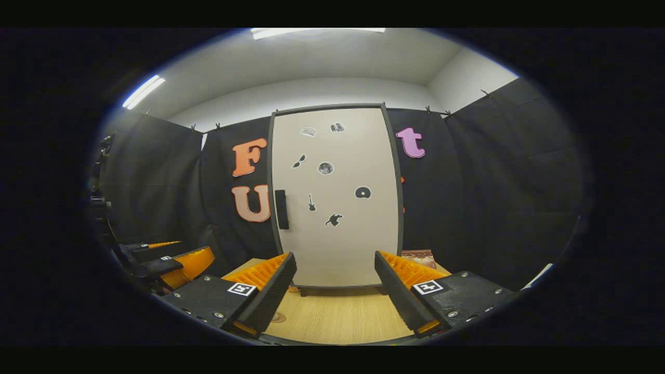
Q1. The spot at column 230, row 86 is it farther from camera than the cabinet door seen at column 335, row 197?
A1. Yes.

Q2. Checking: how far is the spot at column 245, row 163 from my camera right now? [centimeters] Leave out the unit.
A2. 112.3

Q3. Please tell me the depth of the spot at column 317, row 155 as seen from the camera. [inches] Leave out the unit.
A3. 21.2

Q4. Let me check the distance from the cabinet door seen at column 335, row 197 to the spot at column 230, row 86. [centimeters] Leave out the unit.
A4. 205.1

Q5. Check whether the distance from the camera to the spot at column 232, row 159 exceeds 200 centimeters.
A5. No.

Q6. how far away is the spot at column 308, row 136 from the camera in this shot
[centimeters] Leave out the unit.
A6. 54.3

